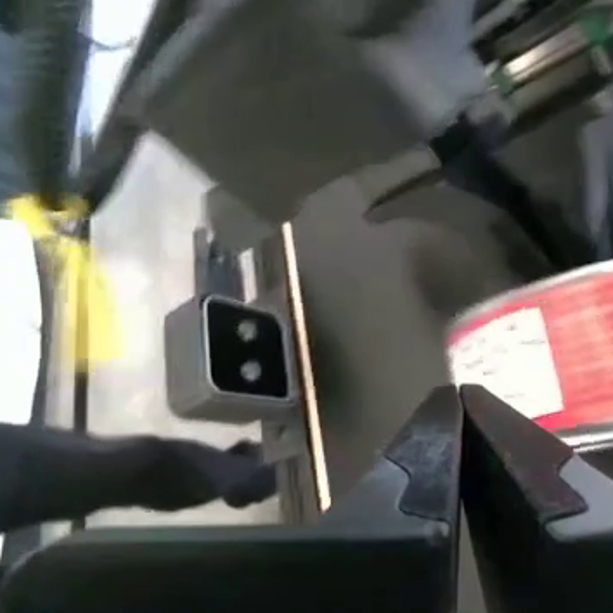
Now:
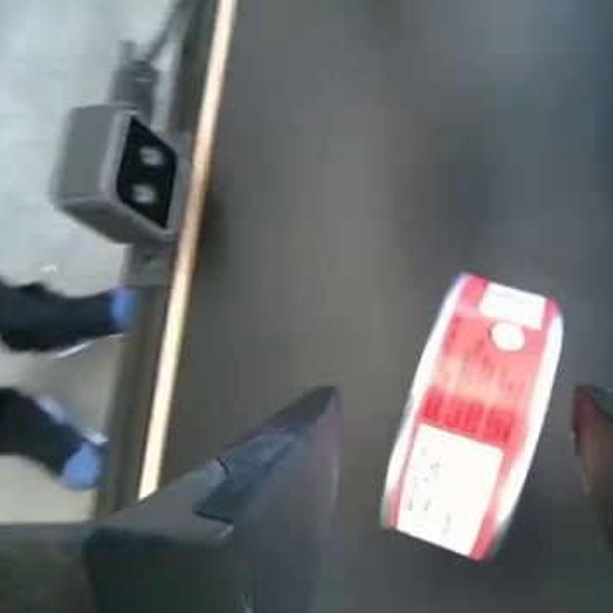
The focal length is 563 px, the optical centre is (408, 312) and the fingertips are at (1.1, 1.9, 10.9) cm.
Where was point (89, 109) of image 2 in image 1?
[172, 314]
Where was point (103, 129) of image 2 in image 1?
[192, 327]
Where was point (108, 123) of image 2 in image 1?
[195, 320]
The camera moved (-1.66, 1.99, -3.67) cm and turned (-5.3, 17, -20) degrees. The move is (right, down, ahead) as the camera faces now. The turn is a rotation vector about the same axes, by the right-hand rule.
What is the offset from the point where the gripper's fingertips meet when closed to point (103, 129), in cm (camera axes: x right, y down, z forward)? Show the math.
In image 1: (192, 327)
Lens distortion: small
Corrected for the turn = (192, 327) rotated by (5.3, -17, 20) degrees = (-11, 151)
Shift in x = -11 − 103 = -114 px
Pixels from centre = -11 − 408 = -419 px
Depth = (focal length × move right − pixels from centre × move ahead) / shift = (563 × (-1.66) − (-419) × (-3.67)) / (-114) = (-934.58 − 1537.73) / (-114) = -2472.31 / (-114) = 21.7 cm
Right of the camera ≈ -11.9 cm
Down from the camera ≈ -7.2 cm
From the fingertips = (right, down, depth) − fingertips = (-11.9, -7.2, 21.7) − (1.1, 1.9, 10.9) = (-13.0, -9.1, 10.8) cm
Between the fingers? no
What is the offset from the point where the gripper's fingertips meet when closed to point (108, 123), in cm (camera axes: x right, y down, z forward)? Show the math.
In image 1: (195, 320)
Lens distortion: small
Corrected for the turn = (195, 320) rotated by (5.3, -17, 20) degrees = (-4, 145)
Shift in x = -4 − 108 = -112 px
Pixels from centre = -4 − 408 = -412 px
Depth = (focal length × move right − pixels from centre × move ahead) / shift = (563 × (-1.66) − (-412) × (-3.67)) / (-112) = (-934.58 − 1512.04) / (-112) = -2446.62 / (-112) = 21.8 cm
Right of the camera ≈ -11.8 cm
Down from the camera ≈ -7.4 cm
From the fingertips = (right, down, depth) − fingertips = (-11.8, -7.4, 21.8) − (1.1, 1.9, 10.9) = (-12.9, -9.3, 10.9) cm
Between the fingers? no
